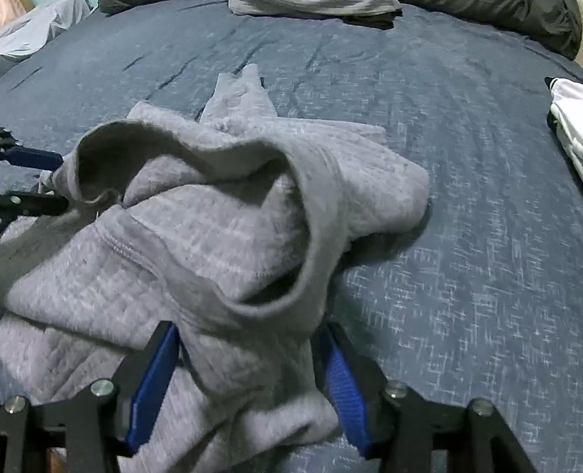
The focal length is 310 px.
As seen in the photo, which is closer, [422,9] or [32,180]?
[32,180]

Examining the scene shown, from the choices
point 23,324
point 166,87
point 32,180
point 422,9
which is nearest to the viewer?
point 23,324

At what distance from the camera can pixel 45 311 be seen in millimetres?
137

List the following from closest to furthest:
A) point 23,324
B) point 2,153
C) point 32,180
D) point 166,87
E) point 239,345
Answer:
1. point 239,345
2. point 23,324
3. point 2,153
4. point 32,180
5. point 166,87

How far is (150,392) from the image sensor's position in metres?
0.07

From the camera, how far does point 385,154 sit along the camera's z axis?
0.25 metres

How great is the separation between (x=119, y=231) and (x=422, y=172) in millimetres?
238

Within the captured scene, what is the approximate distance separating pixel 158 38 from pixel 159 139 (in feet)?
2.00

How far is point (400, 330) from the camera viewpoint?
0.20 m

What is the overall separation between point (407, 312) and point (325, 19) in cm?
66.2

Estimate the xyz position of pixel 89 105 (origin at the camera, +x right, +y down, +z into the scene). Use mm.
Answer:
(-343, -236, 426)

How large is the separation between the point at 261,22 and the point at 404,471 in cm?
77.1

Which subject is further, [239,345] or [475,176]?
[475,176]

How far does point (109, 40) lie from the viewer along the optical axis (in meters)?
0.64

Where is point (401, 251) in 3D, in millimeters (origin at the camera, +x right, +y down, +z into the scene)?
(90, 12, 243)

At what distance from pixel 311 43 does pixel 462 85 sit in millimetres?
277

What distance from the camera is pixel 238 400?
0.13 meters

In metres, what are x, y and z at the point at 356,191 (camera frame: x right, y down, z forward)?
(0.044, -0.030, 0.205)

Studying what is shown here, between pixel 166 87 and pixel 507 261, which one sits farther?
pixel 166 87

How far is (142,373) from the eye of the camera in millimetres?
77

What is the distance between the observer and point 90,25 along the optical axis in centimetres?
81.6

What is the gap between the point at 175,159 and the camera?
0.18 m

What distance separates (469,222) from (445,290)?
80 mm
